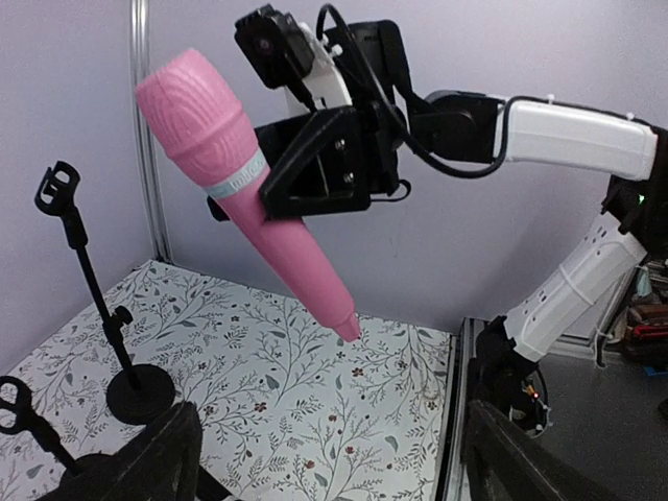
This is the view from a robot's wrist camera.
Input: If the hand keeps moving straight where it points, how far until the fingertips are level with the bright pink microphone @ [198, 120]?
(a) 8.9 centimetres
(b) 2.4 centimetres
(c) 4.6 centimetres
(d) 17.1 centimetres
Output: (a) 8.9 centimetres
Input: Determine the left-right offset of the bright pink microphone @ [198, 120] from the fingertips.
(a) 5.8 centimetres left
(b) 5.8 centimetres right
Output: (a) 5.8 centimetres left
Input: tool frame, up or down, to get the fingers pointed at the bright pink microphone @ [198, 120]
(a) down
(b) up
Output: (b) up
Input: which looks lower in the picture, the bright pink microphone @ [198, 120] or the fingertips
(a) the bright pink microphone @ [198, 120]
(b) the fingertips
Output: (b) the fingertips
